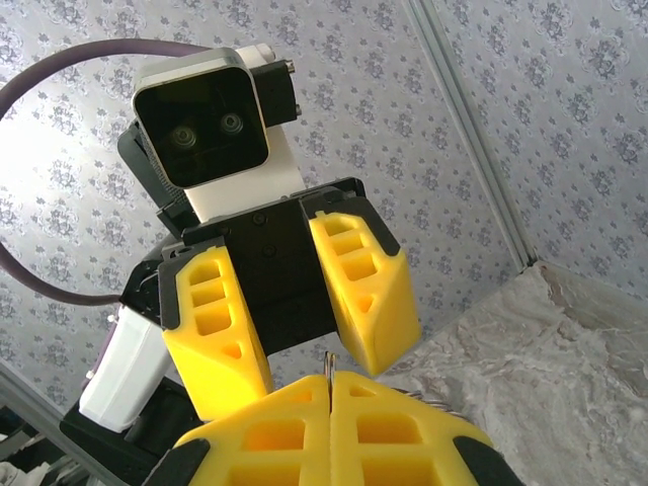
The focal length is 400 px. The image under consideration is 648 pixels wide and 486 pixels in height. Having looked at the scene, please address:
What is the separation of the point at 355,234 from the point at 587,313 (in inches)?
29.50

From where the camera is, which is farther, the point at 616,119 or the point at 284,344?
the point at 616,119

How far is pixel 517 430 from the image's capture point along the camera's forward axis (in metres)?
0.61

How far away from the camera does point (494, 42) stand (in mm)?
647

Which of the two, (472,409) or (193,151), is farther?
(472,409)

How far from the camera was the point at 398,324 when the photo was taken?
123 mm

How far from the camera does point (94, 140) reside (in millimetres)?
672

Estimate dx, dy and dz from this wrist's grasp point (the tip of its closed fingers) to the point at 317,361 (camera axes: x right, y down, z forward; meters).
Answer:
(-0.019, 0.232, 0.798)

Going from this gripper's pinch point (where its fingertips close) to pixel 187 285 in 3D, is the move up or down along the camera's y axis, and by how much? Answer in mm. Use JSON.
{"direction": "up", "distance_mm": 21}

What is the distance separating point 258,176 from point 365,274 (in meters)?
0.08

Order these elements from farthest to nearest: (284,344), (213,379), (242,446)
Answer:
(284,344)
(213,379)
(242,446)

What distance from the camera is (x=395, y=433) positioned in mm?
73

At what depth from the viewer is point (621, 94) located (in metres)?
0.51

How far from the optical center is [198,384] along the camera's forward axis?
11.7cm

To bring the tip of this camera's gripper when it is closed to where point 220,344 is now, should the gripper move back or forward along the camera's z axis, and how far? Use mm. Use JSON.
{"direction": "forward", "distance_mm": 20}

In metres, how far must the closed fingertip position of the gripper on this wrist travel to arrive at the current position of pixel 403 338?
0.04

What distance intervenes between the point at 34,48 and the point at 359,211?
72.6cm

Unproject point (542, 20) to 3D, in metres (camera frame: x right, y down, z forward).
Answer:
(0.303, -0.311, 0.546)

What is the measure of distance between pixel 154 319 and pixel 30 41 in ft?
1.95

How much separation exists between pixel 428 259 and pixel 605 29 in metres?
0.52

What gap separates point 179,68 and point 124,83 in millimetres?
628

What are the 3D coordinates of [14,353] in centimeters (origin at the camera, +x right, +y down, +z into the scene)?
(-57.7, 20.5, 72.6)

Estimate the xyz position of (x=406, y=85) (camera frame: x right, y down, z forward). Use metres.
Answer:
(0.161, -0.314, 0.782)

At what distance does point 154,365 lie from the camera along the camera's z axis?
344 mm

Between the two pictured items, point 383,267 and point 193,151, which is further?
point 193,151

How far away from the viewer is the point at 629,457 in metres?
0.51

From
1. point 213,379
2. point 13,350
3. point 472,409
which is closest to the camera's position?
point 213,379
